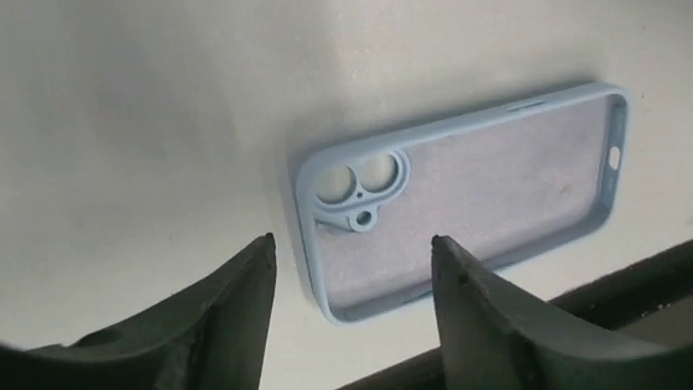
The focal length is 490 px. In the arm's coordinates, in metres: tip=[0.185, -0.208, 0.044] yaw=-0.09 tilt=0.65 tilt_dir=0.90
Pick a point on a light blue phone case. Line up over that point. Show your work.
Light blue phone case: at (516, 178)
Going straight down, the gripper lands at: (314, 196)
Error right in the picture ≈ 0.094 m
Error up in the picture ≈ -0.009 m (measured in the arm's xy plane; from this camera angle, the point appears above the landing spot)
Picture right, in the arm's axes = (cos(yaw), sin(yaw)) = (cos(-0.09), sin(-0.09)) = (0.996, -0.090)
Picture up, in the arm's axes = (-sin(yaw), cos(yaw)) = (0.090, 0.996)
Move = error right · picture right + error up · picture up = 0.094 · (0.996, -0.090) + (-0.009) · (0.090, 0.996) = (0.093, -0.017) m
New position = tip + move = (0.185, -0.208) + (0.093, -0.017) = (0.278, -0.225) m
Length of the move = √(0.093² + (-0.017)²) = 0.095 m
Lined up before the move (within 0.02 m)? 0.095 ≥ 0.02, so no
